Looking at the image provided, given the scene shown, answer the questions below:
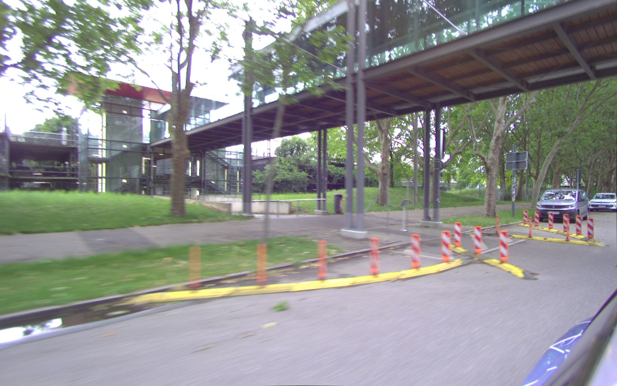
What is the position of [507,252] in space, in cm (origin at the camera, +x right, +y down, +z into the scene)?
(521, 155, 819)

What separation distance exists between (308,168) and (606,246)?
31.4 meters

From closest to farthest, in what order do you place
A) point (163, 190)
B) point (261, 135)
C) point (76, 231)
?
point (76, 231) < point (261, 135) < point (163, 190)

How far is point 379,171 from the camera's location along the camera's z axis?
22964 mm

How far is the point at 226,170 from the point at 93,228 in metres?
25.2

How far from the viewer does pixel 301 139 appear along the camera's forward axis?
1606 inches

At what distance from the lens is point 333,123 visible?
59.2ft

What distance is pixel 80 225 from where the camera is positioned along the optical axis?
10427 mm

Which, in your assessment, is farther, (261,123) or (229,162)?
(229,162)

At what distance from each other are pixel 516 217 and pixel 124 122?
31044 mm

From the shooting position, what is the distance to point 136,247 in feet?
24.4

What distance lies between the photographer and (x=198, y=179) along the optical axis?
1245 inches

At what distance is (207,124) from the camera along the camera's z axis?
19027 millimetres

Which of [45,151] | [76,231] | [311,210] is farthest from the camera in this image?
[45,151]

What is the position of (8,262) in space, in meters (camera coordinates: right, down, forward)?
(-5.45, 1.30, 5.87)

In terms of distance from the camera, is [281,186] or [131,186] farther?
[281,186]

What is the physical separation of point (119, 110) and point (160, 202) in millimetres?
14434

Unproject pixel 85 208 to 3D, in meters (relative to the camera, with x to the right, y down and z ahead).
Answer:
(-9.15, 0.79, 13.36)

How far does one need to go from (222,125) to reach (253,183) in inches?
992

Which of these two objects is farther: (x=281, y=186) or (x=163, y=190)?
(x=163, y=190)

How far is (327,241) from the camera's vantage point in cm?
939

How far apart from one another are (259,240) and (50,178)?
101 feet

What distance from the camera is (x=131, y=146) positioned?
2923 centimetres
